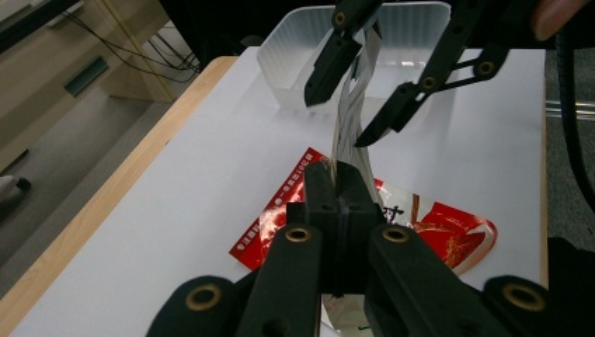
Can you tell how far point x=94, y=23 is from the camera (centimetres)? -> 125.1 cm.
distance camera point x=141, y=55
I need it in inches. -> 57.2 in.
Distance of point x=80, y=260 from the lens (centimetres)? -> 38.7 cm.
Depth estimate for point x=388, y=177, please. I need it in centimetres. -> 34.8 cm.
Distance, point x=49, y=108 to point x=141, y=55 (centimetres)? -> 46.4 cm.
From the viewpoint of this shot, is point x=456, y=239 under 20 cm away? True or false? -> False.
